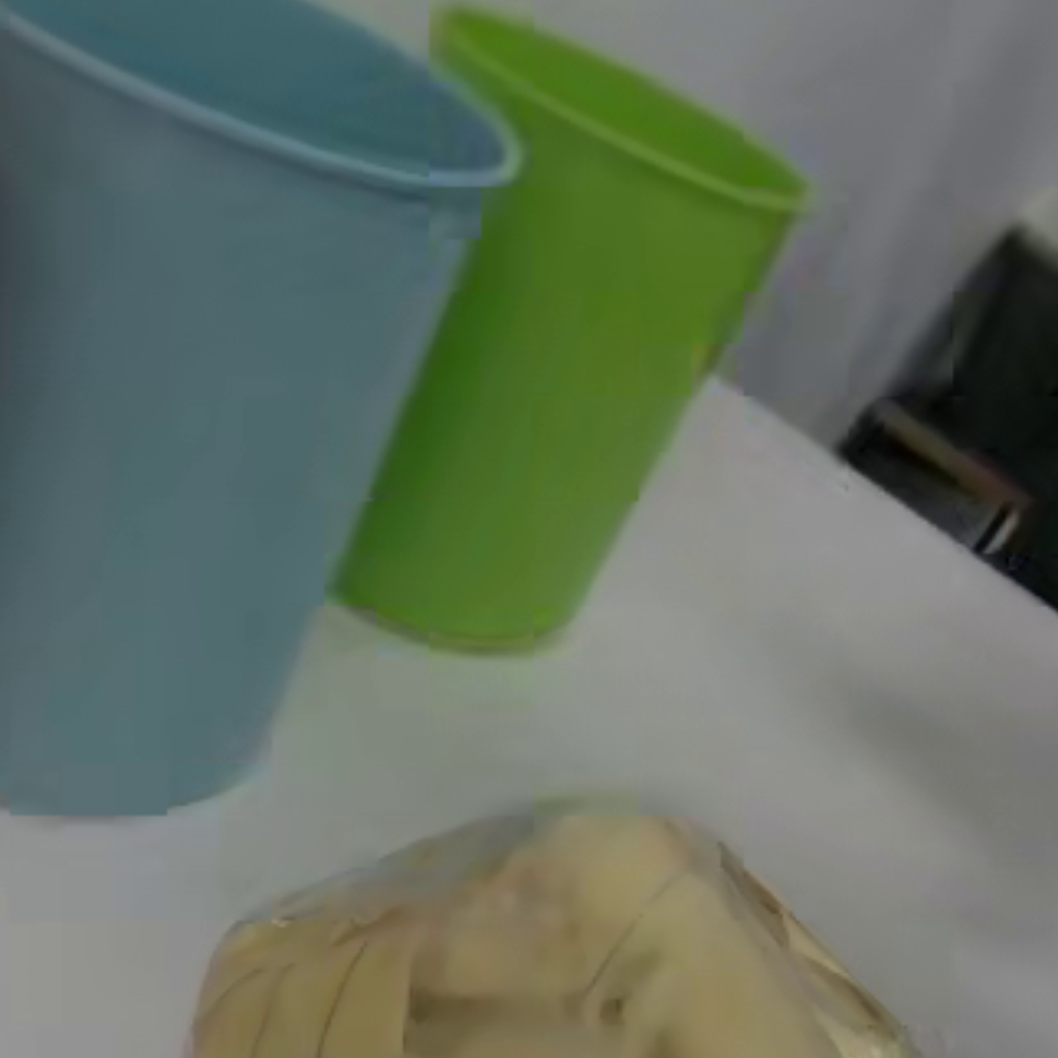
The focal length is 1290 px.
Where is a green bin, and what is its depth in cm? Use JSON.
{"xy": [627, 240], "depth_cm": 45.3}
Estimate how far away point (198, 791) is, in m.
0.427
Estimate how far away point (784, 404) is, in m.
1.362
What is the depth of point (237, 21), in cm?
39.7
